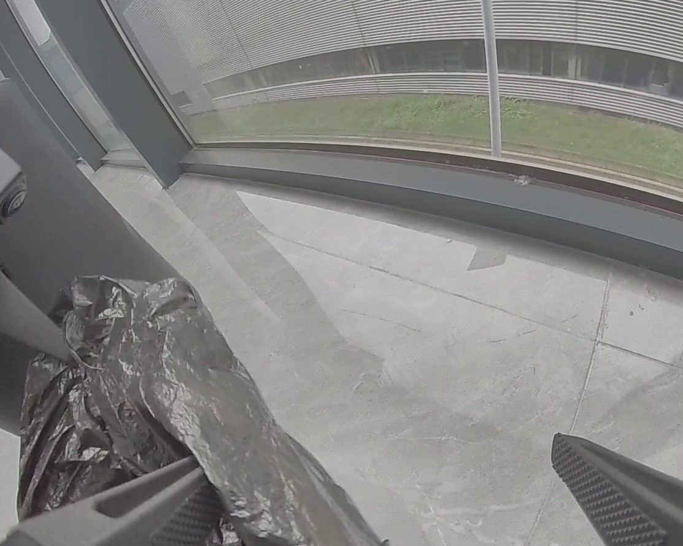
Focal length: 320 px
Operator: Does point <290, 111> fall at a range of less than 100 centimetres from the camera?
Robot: Yes
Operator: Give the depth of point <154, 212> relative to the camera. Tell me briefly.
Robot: It's roughly 90.3 centimetres from the lens.
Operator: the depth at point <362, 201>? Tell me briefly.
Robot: Approximately 54.1 centimetres.
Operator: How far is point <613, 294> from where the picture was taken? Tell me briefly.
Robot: 27.9 centimetres, roughly.
